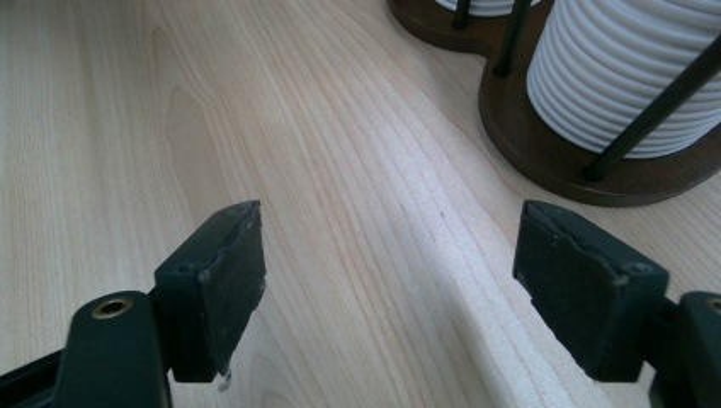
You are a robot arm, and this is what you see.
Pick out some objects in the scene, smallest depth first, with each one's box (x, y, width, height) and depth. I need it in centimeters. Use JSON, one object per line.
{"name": "white plate stack", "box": [527, 0, 194, 158], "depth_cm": 12.7}
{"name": "dark wooden holder", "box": [388, 0, 333, 207], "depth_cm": 16.6}

